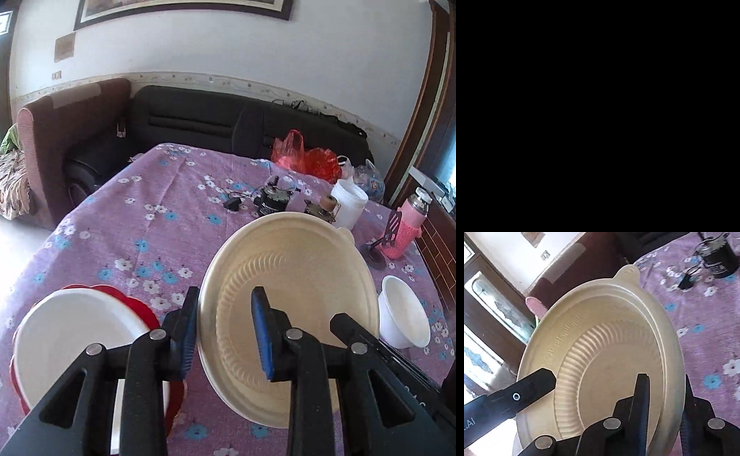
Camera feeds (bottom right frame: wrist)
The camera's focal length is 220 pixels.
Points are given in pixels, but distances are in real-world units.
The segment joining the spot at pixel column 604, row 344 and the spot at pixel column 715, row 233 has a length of 294mm.
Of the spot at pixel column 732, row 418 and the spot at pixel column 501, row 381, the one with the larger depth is the spot at pixel column 501, row 381.
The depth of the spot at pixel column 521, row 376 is 187mm.
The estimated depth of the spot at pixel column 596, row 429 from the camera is 83mm.
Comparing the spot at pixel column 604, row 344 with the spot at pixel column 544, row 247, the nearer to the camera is the spot at pixel column 604, row 344.
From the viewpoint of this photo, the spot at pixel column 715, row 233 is 309mm away.
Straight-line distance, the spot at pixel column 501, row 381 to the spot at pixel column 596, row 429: 3376mm.
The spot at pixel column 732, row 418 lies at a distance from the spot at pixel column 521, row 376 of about 200mm.
